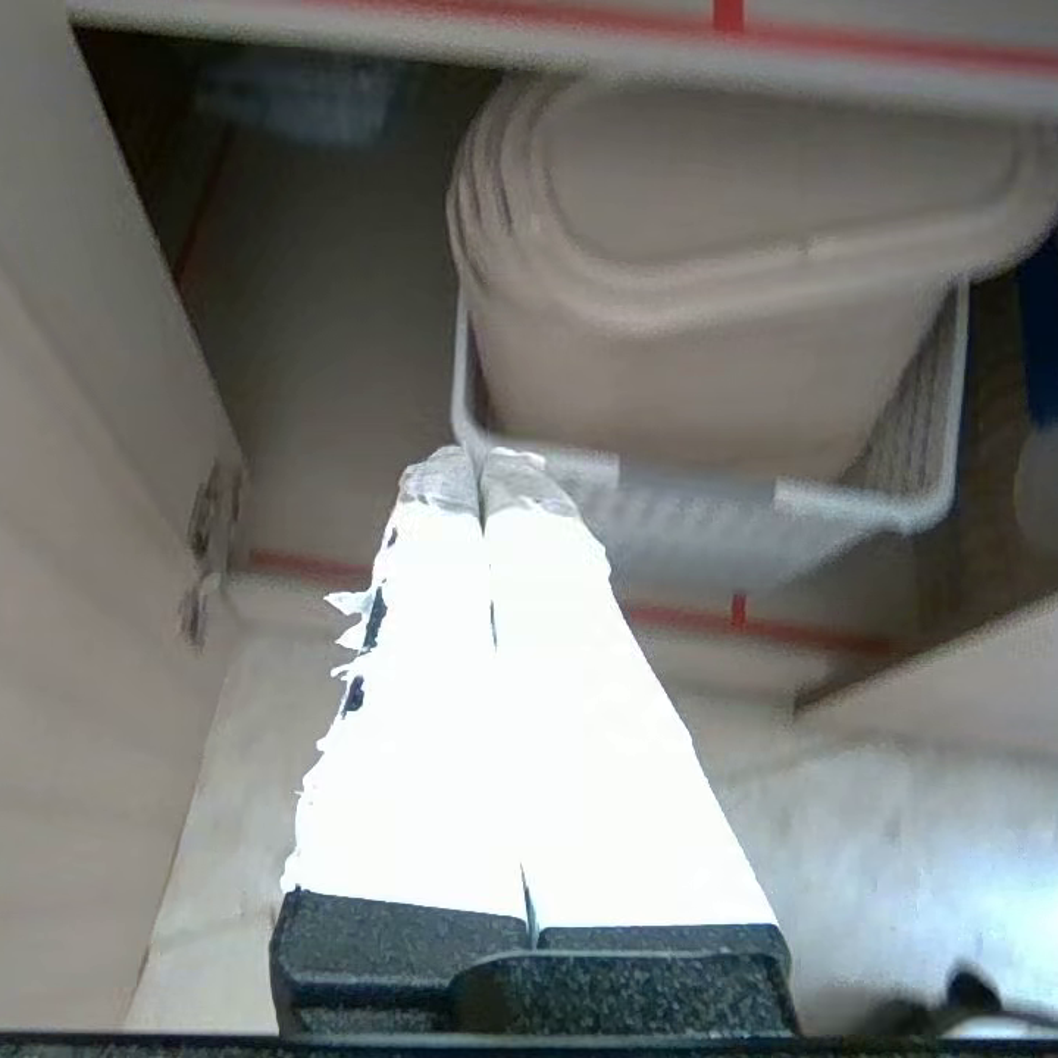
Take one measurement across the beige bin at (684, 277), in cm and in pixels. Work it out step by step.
True size ≈ 22.0 cm
Endpoints: (454, 253), (939, 305)
Apparent size = √((939 - 454)² + (305 - 253)²) = 488 px
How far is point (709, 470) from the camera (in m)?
0.53
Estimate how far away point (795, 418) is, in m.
0.49
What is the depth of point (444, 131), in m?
0.82
